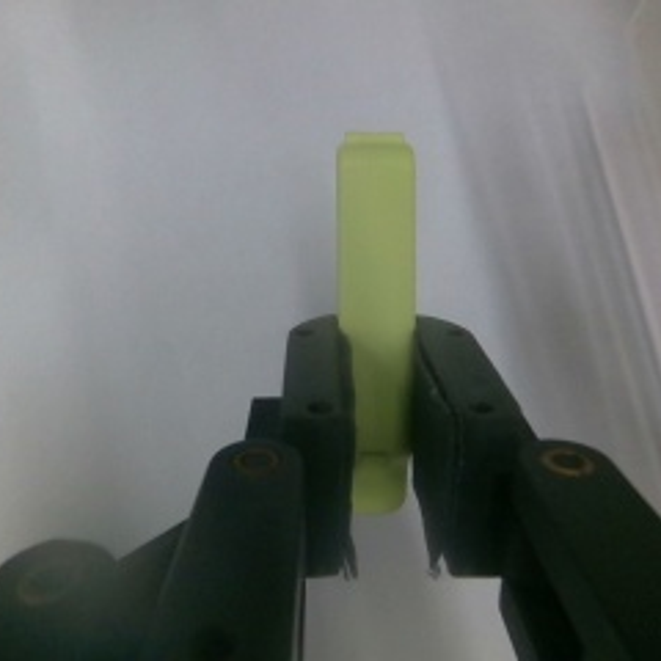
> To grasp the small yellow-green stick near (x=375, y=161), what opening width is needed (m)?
Something like 0.011 m.
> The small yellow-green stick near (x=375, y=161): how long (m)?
Roughly 0.057 m at its longest.
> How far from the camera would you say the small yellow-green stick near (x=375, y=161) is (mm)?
Approximately 85 mm.
